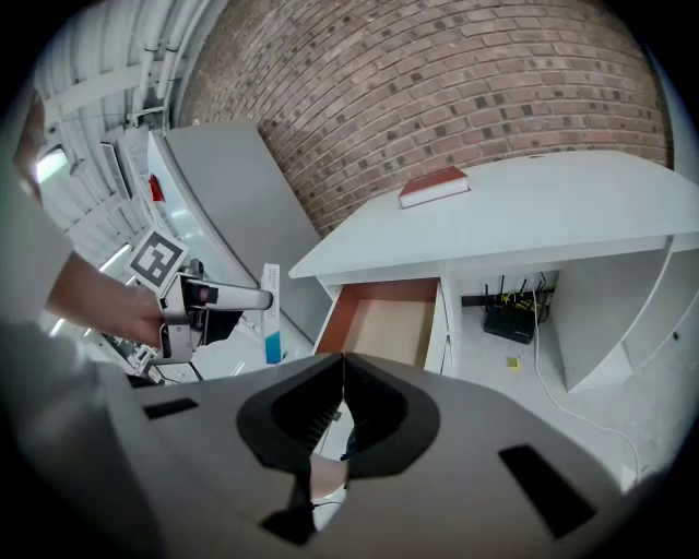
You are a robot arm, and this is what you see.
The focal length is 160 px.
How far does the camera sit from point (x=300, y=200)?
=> 98.0 cm.
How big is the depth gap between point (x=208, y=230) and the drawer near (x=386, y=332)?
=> 8.1 cm.
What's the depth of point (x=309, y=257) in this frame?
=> 45.0 cm.
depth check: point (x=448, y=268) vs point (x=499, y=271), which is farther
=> Point (x=499, y=271).
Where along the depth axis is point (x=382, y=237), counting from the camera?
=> 31.6 cm.
